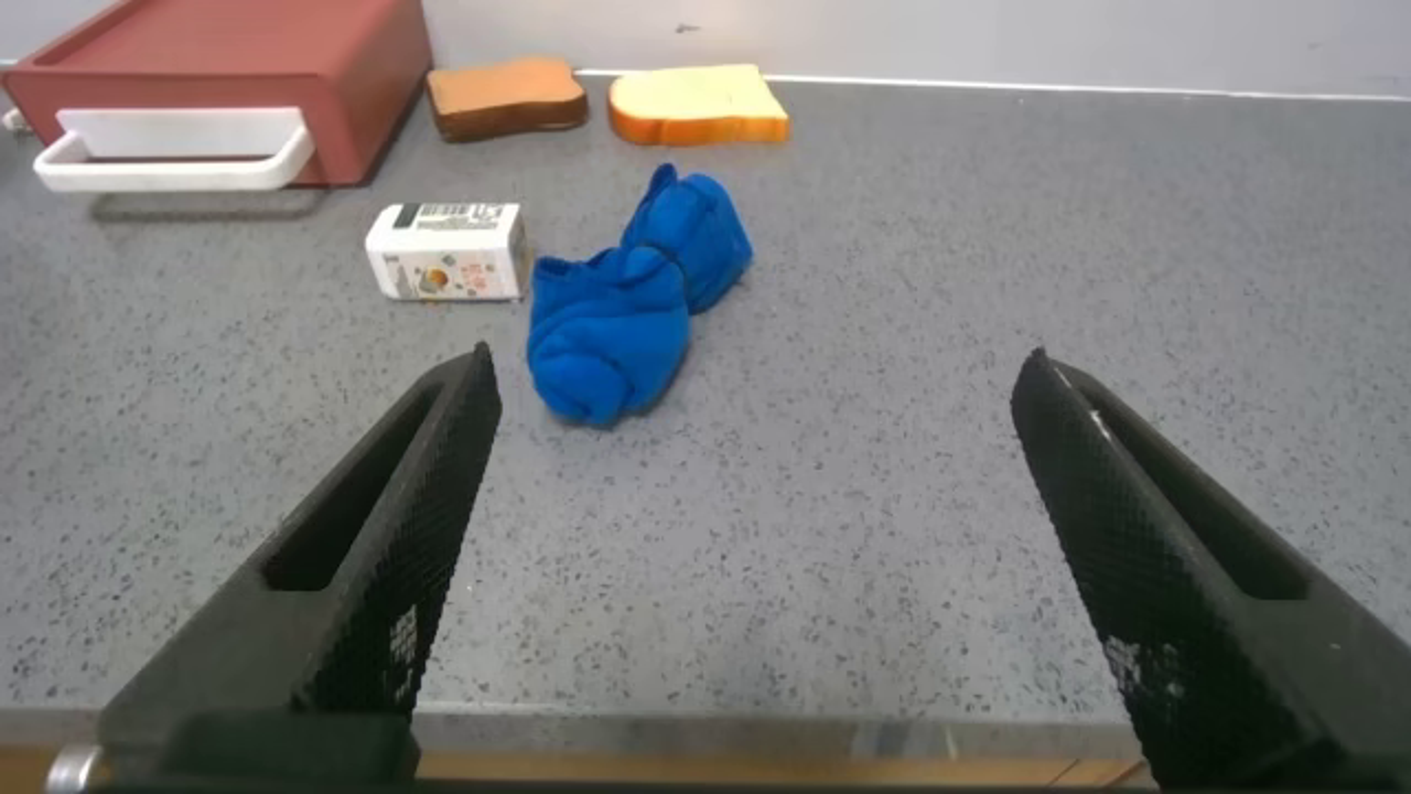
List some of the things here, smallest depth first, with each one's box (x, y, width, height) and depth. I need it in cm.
1. blue cloth: [527, 247, 161, 179], 31.9 cm
2. blue cloth: [622, 163, 130, 150], 37.3 cm
3. white eraser: [366, 203, 165, 97], 38.0 cm
4. red box: [0, 0, 430, 185], 46.9 cm
5. brown bread slice: [428, 57, 161, 84], 54.2 cm
6. yellow bread slice: [608, 64, 181, 82], 54.9 cm

